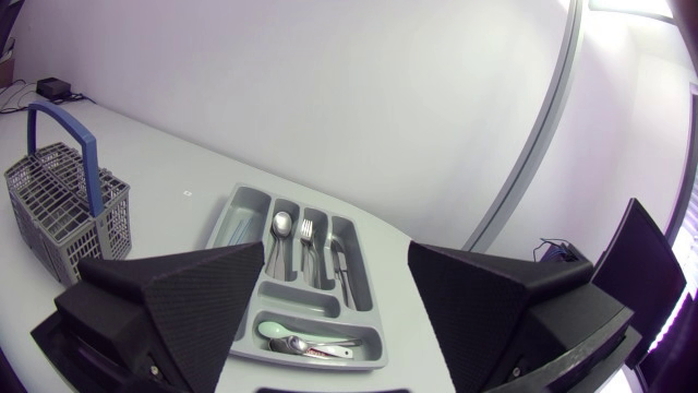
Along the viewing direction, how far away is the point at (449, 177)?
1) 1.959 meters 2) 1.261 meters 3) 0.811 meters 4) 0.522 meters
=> 3)
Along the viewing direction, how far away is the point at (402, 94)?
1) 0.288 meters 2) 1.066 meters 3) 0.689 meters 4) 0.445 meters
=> 3)
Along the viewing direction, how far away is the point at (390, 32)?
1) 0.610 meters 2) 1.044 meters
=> 1)
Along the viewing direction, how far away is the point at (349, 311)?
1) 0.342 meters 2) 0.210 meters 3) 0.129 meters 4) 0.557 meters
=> 1)
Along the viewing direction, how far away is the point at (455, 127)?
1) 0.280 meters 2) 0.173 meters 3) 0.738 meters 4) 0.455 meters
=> 3)
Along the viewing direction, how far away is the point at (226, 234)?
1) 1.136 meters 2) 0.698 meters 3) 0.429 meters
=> 3)
